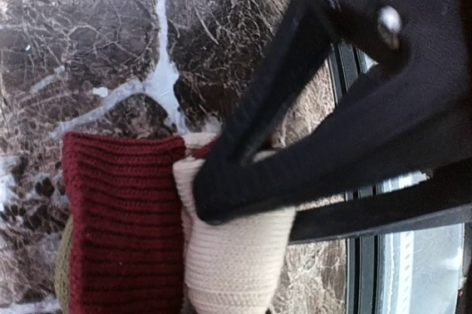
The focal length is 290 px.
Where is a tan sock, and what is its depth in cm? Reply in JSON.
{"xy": [235, 257], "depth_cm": 7.3}
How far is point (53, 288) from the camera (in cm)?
7.1
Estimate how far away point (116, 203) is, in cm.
7.4
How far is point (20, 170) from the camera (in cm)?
7.0
